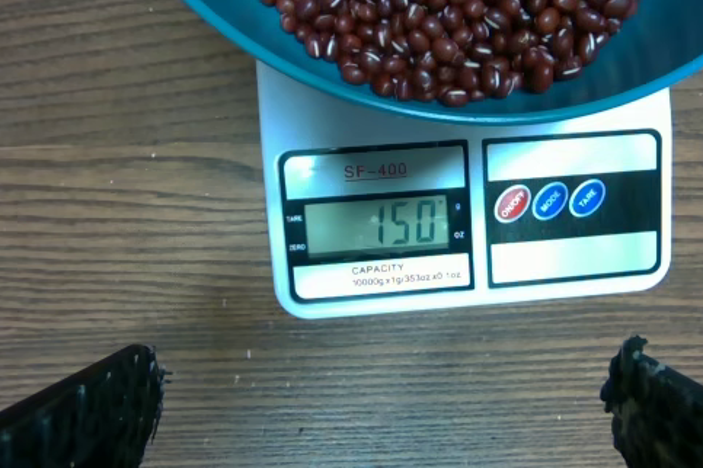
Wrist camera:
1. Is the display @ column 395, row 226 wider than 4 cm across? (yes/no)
no
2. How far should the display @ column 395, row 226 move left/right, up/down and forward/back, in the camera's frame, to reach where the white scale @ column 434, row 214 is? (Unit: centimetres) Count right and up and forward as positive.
(1.4, 0.4, 0.0)
